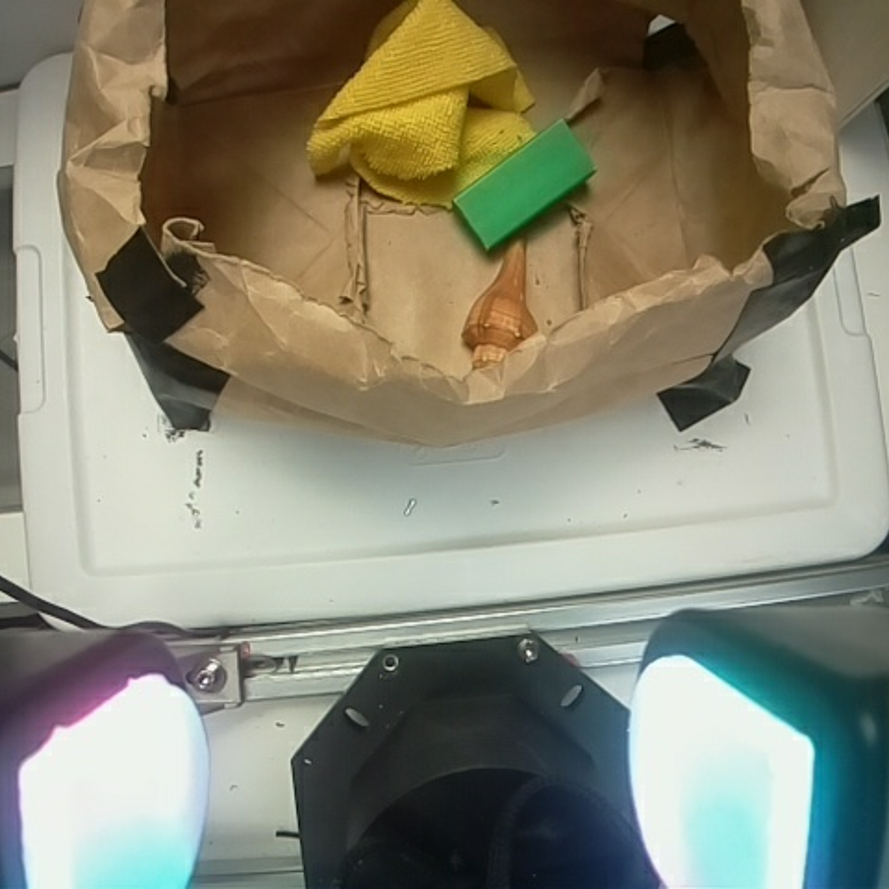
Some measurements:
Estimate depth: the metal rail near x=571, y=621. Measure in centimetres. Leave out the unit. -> 27.5
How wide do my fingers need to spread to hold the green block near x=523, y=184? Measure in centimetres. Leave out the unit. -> 3.0
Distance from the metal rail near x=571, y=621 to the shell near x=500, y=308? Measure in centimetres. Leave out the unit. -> 14.4
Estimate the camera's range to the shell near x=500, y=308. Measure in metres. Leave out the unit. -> 0.265
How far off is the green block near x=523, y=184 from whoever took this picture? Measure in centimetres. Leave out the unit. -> 27.4
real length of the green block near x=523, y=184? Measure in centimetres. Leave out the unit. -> 6.2
